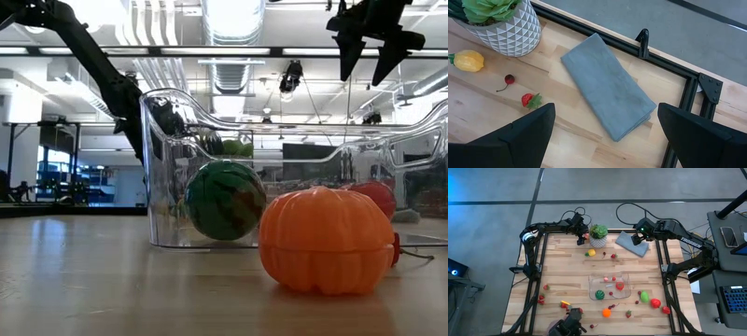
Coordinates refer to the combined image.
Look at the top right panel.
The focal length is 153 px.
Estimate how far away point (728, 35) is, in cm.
143.8
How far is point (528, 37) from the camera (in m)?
0.330
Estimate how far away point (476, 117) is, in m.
0.339
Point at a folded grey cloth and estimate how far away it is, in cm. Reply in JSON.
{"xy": [607, 93], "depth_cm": 36.3}
